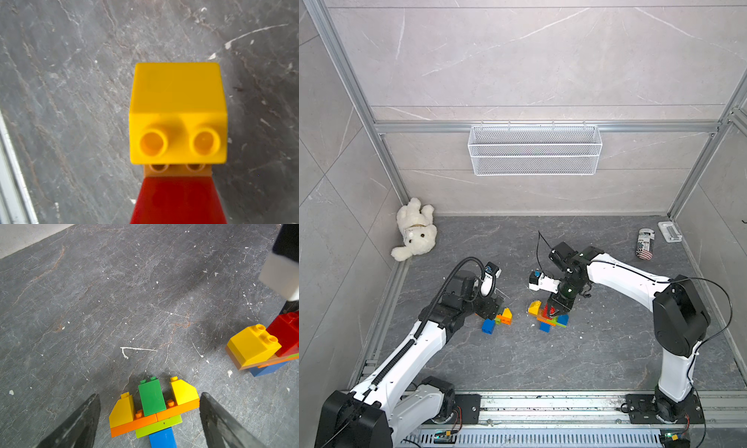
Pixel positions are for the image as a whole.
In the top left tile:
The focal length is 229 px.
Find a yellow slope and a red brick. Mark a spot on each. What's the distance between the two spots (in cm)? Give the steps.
Yellow slope: at (178, 104), depth ~ 8.2 cm
Red brick: at (178, 213), depth ~ 7.7 cm
Offset in the image plane ~ 3.4 cm
Depth offset = 8.2 - 7.7 = 0.5 cm
Distance = sqrt(offset in the image plane**2 + depth offset**2) = sqrt(3.4**2 + 0.5**2) = 3.4 cm
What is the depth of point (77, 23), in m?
0.191
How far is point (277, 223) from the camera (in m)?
0.156
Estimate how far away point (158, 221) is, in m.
0.073
